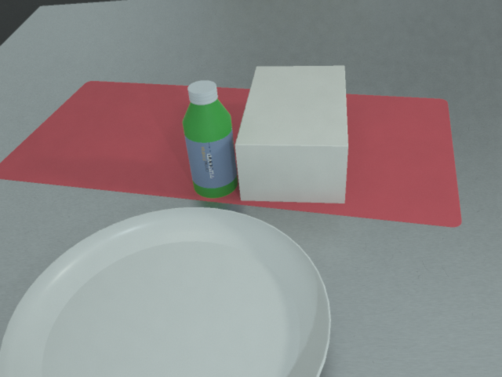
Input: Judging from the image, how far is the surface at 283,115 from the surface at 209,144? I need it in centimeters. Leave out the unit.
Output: 9.4
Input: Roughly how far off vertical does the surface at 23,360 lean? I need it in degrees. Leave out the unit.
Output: 57
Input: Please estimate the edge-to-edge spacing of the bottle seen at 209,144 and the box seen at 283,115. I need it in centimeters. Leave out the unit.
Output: 0.8
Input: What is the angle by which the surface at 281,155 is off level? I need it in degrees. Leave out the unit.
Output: 90
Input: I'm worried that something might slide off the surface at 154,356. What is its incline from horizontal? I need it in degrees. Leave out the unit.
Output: 0
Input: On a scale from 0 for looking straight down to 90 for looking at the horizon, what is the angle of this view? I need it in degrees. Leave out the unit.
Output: 52
